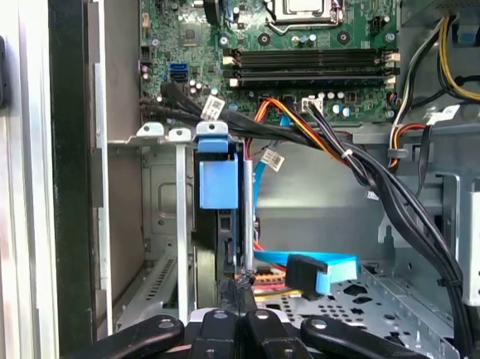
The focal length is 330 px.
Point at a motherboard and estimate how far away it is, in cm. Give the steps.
Location: (300, 34)
Endpoints: (141, 42), (396, 42)
Size in pixels = 396 − 141 = 255 px
Physical size ≈ 24.4 cm
Distance = focal length × physical size ÷ size in pixels = 330 × 24.4 ÷ 255 = 31.6 cm
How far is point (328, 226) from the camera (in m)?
0.335
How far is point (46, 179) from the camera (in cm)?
34.7
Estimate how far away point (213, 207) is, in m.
0.181
